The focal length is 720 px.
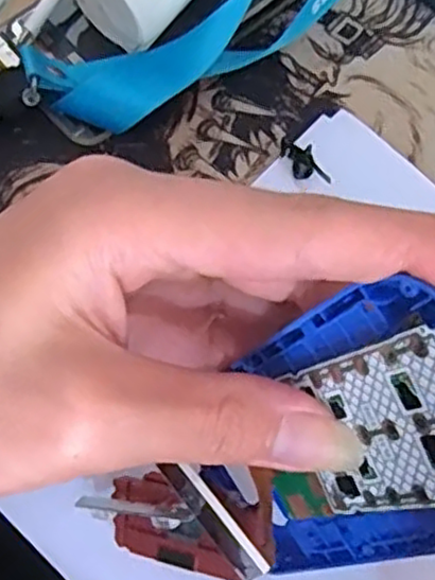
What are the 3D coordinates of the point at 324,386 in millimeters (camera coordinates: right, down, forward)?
(25, 23, 170)

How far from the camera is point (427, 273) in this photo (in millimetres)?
141

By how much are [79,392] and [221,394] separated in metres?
0.034

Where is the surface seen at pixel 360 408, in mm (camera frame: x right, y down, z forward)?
(32, 27, 163)

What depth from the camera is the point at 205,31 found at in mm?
306

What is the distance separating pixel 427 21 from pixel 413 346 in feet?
0.789

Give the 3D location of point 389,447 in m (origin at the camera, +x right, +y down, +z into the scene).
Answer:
(0.038, 0.035, 0.160)

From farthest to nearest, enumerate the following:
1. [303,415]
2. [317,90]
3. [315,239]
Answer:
1. [317,90]
2. [303,415]
3. [315,239]

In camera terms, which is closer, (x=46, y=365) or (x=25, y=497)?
(x=46, y=365)

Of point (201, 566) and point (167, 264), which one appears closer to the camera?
point (167, 264)

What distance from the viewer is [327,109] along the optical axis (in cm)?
31.7

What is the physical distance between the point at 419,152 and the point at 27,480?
22.8 cm

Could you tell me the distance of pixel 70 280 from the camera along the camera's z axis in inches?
5.91

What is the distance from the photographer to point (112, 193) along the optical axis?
14.9 cm

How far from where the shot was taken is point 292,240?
143mm

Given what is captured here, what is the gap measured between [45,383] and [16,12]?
0.219 m

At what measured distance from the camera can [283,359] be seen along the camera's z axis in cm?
18.1

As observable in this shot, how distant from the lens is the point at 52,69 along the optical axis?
0.929 feet

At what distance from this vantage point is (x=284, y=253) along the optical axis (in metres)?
0.144

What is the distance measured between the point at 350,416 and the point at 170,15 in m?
0.205

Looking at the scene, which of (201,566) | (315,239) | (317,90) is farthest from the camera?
(317,90)

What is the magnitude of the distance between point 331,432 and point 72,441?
0.061 meters

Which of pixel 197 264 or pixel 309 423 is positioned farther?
pixel 309 423
